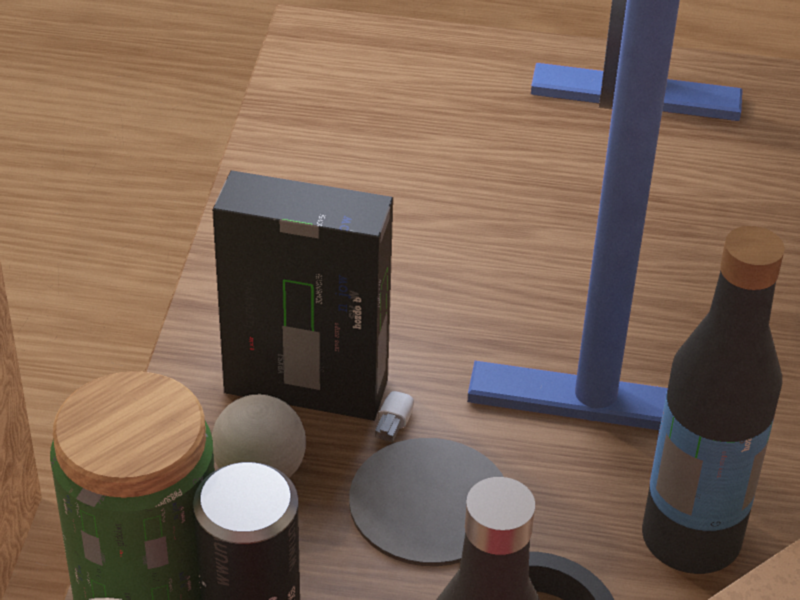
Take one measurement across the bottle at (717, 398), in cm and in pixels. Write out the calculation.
Physical size ≈ 5.8 cm
Endpoints: (668, 386), (774, 412)
Apparent size = √((774 - 668)² + (412 - 386)²) = 109 px
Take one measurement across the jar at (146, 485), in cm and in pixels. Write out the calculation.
Physical size ≈ 7.4 cm
Endpoints: (54, 485), (198, 485)
Apparent size = 198 - 54 = 144 px
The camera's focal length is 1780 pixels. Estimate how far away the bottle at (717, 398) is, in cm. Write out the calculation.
Depth = focal length · physical size / apparent size = 1780 · 5.8 / 109 = 94.7 cm
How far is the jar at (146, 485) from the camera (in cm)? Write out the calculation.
Depth = focal length · physical size / apparent size = 1780 · 7.4 / 144 = 91.5 cm
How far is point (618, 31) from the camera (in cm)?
106.8
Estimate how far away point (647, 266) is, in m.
1.236
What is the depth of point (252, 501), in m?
0.901
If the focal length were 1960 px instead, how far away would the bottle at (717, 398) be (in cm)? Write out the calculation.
Depth = focal length · physical size / apparent size = 1960 · 5.8 / 109 = 104.3 cm
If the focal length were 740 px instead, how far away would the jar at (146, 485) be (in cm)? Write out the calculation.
Depth = focal length · physical size / apparent size = 740 · 7.4 / 144 = 38.0 cm
